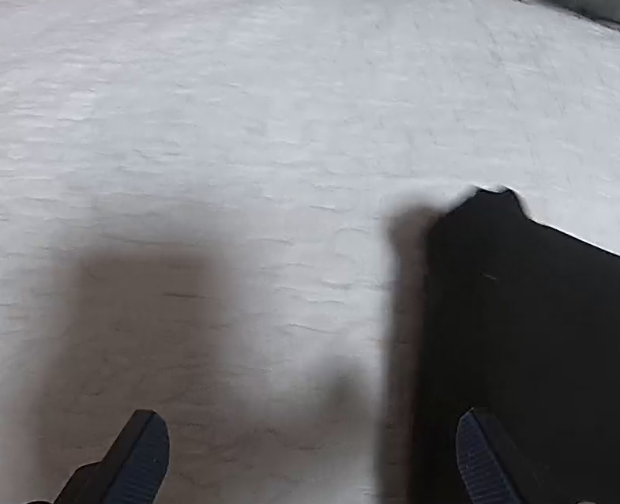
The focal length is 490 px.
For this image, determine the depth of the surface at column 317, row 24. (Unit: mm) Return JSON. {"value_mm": 318}
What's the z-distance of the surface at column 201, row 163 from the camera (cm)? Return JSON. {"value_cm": 24.4}
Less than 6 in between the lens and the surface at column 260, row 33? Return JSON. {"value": false}
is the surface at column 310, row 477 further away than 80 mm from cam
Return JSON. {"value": true}
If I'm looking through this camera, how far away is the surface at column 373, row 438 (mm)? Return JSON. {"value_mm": 178}
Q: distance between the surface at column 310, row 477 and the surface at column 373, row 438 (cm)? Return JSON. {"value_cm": 2.9}
